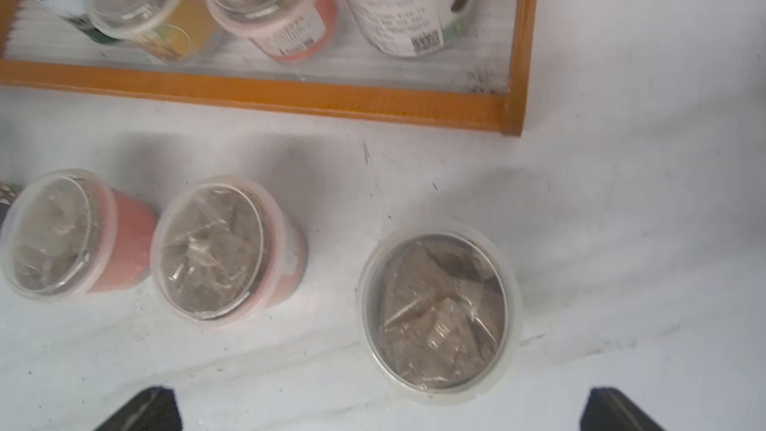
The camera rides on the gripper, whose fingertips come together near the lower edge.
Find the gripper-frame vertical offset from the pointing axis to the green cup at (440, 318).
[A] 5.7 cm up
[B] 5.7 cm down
[B]
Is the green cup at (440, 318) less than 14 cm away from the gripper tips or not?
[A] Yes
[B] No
[A]
